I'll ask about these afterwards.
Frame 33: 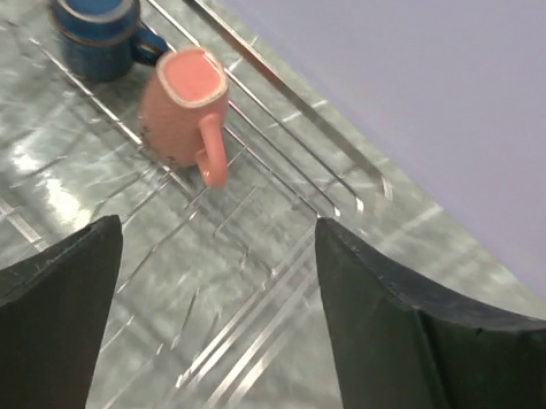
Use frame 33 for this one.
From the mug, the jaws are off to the right as seen in the photo.
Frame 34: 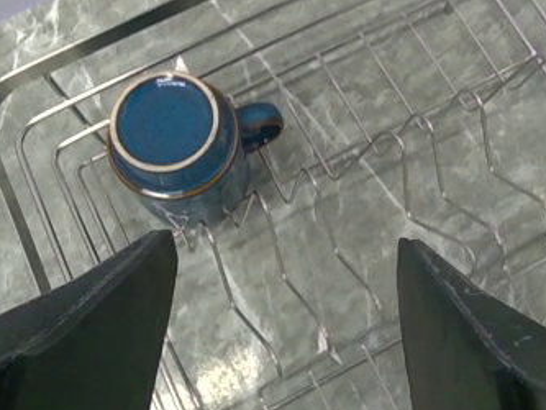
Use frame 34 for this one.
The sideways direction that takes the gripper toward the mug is left.
